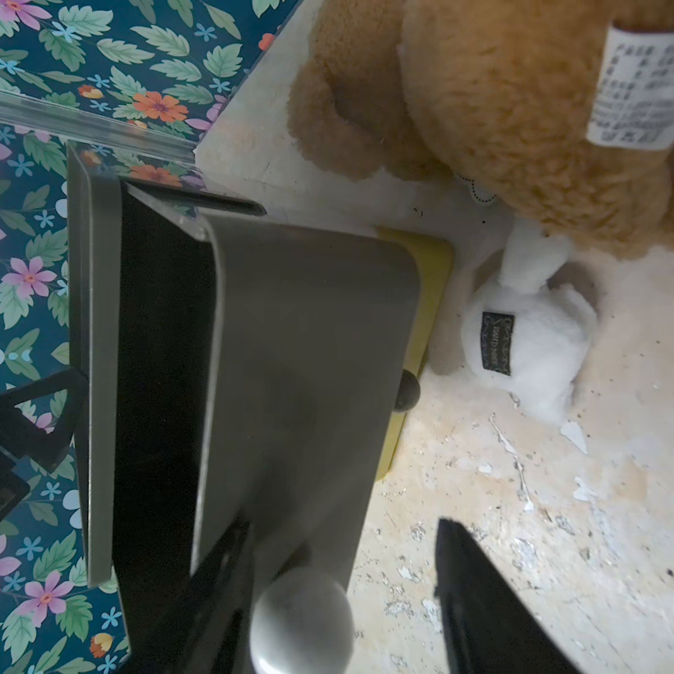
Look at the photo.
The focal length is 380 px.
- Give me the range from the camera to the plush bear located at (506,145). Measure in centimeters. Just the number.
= 11.3
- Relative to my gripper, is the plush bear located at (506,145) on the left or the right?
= right
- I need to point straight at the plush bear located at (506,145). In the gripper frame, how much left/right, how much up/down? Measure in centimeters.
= 5.1 right, 8.3 up
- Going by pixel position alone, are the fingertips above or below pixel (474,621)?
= above
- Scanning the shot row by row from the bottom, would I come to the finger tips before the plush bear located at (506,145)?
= yes
